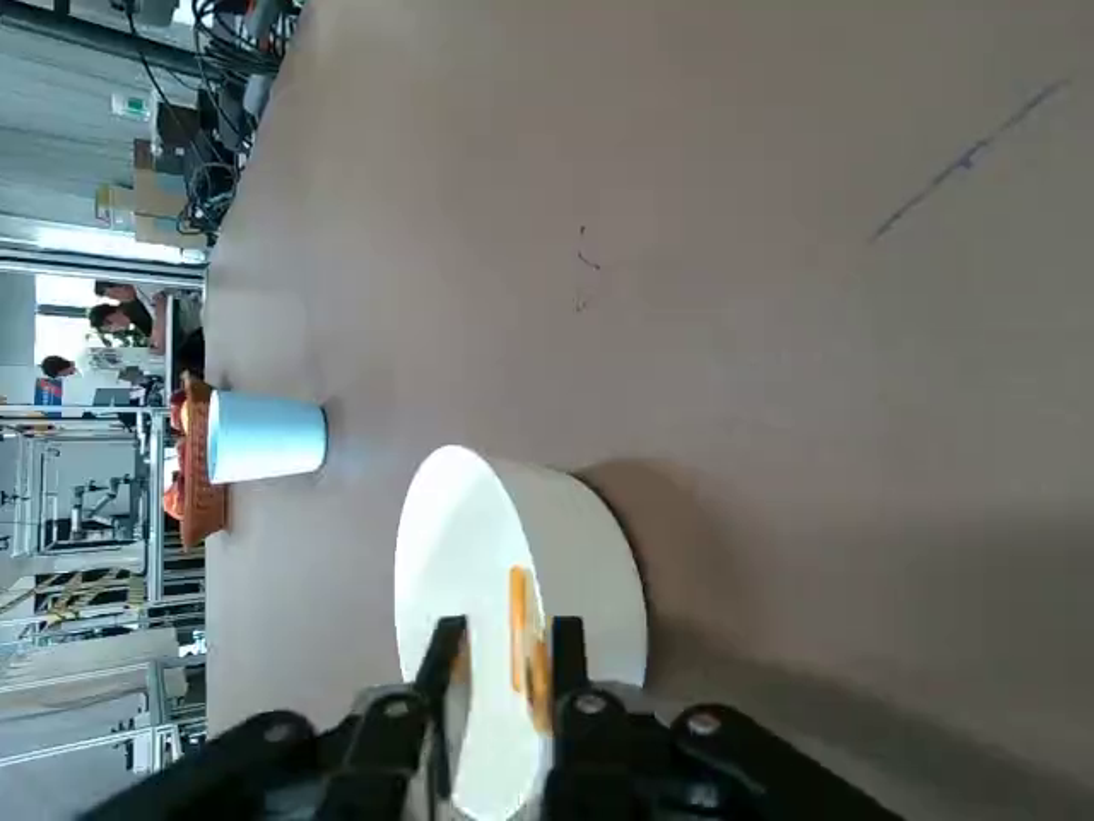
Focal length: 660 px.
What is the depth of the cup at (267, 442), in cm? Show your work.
Physical size ≈ 6.5 cm
Opposite edges: (267, 397), (267, 478)
Apparent size = 478 - 397 = 81 px
Distance = focal length · physical size / apparent size = 660 · 6.5 / 81 = 53.0 cm
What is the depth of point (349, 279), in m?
0.505
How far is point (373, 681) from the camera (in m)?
0.441
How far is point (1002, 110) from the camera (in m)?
0.125
